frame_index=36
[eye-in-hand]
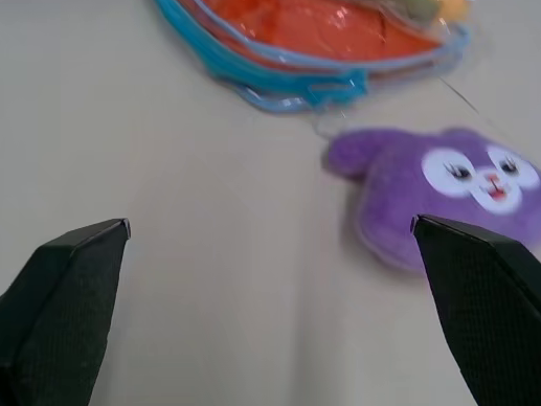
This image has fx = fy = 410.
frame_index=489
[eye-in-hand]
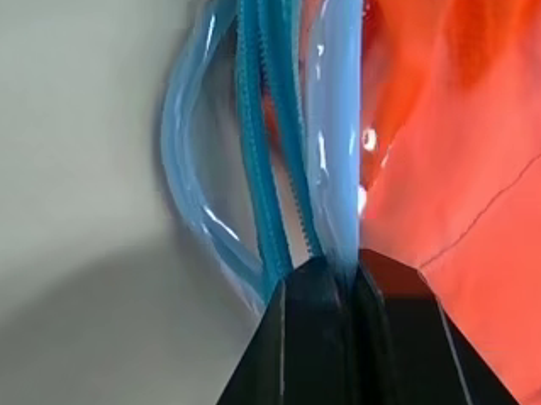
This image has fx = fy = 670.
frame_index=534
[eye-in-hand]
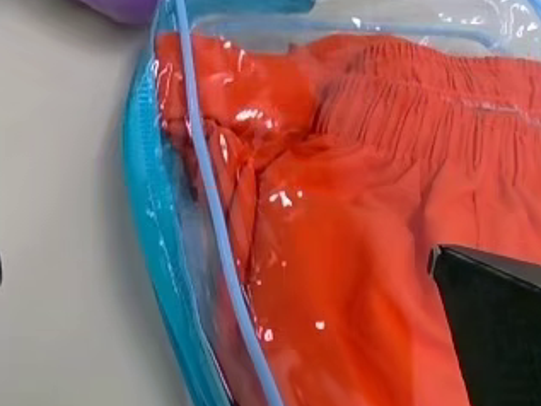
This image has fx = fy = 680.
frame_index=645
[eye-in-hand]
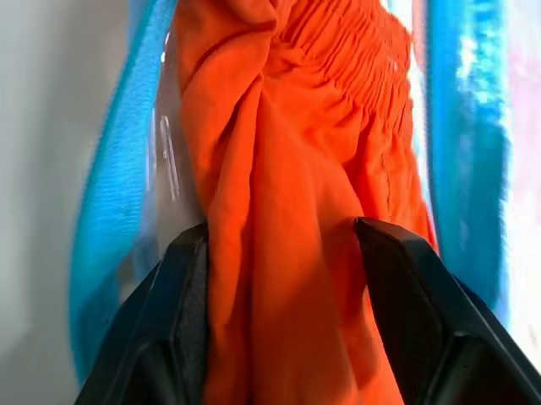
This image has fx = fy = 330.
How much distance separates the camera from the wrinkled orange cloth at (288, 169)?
0.086 m

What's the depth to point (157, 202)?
0.089 m

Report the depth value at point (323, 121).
0.110 m

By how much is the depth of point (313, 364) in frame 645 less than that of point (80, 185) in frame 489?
0.034 m

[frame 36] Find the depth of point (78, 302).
0.071 m

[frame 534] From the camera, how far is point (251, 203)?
0.209 m

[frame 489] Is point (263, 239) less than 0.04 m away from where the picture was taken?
no

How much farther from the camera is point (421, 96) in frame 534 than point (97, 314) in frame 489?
0.144 m

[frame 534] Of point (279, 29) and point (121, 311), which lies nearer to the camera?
point (121, 311)

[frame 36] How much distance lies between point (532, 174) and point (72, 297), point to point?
0.219 m

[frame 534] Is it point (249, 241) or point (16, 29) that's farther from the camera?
point (16, 29)

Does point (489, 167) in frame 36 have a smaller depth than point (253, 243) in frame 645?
no

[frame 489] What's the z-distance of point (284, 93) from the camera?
0.093 m

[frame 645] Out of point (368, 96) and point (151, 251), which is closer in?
point (151, 251)

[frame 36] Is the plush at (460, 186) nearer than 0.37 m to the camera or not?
yes

